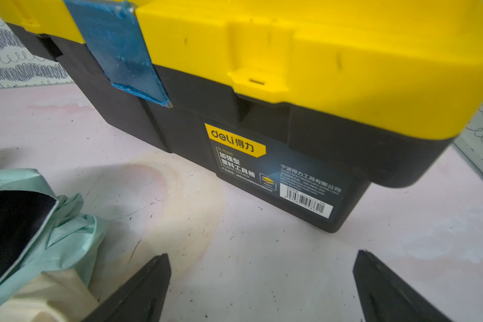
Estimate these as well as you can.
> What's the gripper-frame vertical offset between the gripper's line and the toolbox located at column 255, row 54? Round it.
Up: 3 inches.
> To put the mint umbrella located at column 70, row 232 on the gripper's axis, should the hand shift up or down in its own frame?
Move the gripper down.
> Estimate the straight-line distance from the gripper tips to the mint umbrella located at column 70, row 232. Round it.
6 inches.
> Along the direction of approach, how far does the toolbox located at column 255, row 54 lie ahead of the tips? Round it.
1 inch.
